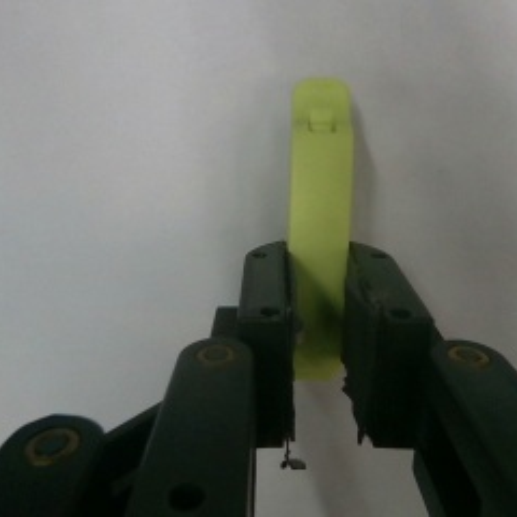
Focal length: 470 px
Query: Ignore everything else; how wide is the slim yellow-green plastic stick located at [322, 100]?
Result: 1.1 cm
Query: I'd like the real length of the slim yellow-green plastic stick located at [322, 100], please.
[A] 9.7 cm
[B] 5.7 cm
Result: B
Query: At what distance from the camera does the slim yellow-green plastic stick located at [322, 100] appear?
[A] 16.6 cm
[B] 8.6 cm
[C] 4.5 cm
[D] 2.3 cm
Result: B
